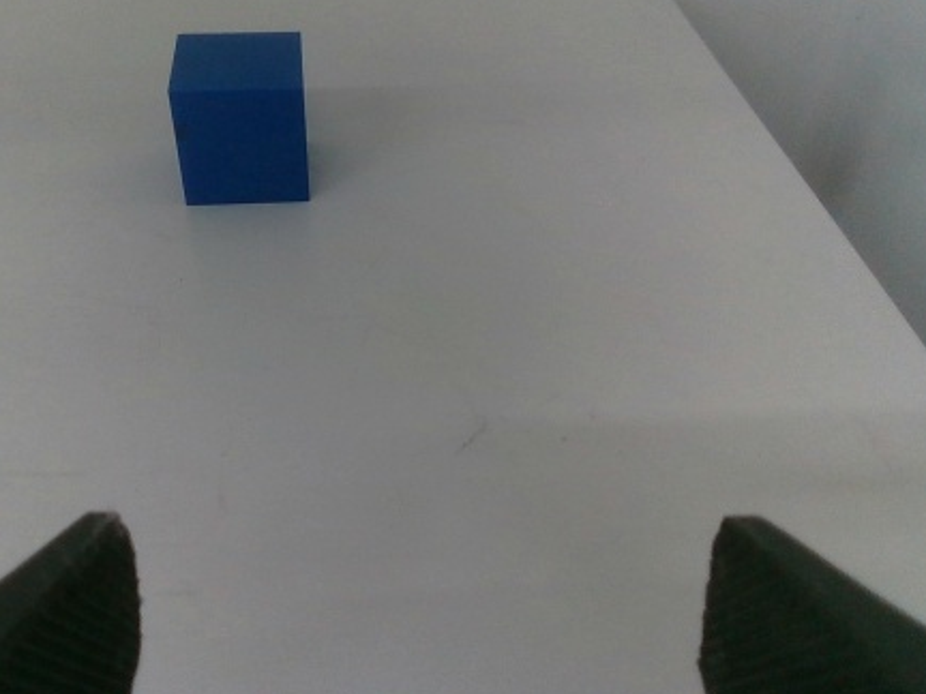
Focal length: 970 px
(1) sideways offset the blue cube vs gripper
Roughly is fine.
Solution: left by 6 cm
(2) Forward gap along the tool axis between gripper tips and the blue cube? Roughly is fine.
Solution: 27 cm
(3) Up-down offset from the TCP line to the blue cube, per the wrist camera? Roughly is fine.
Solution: up by 2 cm
